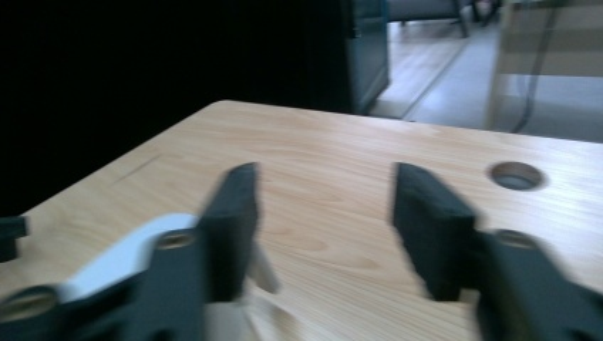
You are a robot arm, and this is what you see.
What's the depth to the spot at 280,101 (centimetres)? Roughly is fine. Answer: about 118 cm
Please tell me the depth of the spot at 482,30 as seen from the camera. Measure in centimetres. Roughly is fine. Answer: about 267 cm
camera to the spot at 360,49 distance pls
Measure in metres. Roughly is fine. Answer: about 1.62 m
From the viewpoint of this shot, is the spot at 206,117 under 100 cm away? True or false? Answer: true
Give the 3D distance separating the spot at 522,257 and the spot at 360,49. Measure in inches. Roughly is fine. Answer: about 67 in
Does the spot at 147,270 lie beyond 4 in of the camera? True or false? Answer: false
